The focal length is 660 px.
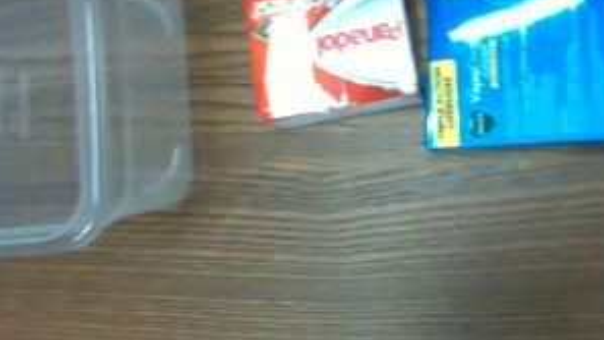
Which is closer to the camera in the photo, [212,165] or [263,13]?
[263,13]

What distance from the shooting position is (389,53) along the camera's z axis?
27.0 centimetres

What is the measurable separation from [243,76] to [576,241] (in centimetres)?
17.0

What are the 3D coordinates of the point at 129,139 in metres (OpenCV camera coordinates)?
(-0.067, -0.012, 0.262)

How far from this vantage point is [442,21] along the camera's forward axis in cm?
26.1

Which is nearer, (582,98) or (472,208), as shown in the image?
(582,98)

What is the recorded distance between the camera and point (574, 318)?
279 mm

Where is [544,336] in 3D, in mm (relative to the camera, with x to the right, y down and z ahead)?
(105, 72, 282)

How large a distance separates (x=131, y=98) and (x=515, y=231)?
6.77 inches

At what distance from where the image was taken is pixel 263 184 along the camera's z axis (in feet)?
1.043

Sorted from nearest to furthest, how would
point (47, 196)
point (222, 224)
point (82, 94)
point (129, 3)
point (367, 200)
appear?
point (82, 94), point (129, 3), point (367, 200), point (222, 224), point (47, 196)

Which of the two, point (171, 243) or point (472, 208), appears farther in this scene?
point (171, 243)

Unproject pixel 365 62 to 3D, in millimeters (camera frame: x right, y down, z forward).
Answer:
(27, -45, 273)

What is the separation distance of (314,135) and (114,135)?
0.322 ft

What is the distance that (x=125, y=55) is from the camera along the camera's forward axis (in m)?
0.265

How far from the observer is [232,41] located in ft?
1.055

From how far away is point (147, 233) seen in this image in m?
0.336

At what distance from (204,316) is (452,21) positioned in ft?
0.599

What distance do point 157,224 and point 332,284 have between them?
0.093 metres

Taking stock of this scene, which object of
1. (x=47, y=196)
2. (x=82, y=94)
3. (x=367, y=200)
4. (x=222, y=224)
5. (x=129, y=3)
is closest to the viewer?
(x=82, y=94)

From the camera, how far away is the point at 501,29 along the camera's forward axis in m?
0.255

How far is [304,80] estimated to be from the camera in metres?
0.280

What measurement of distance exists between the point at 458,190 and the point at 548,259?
0.159 feet
